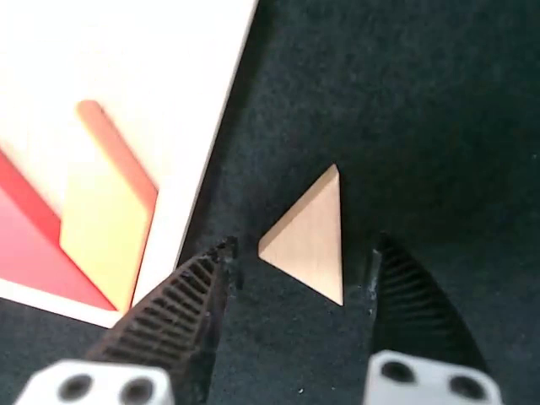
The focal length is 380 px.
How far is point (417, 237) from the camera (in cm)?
12.5
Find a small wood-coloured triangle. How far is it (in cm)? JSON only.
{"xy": [310, 237], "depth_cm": 12.3}
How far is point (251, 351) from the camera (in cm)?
15.4
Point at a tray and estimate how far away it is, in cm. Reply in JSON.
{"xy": [170, 68], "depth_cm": 10.0}
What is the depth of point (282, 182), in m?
0.117
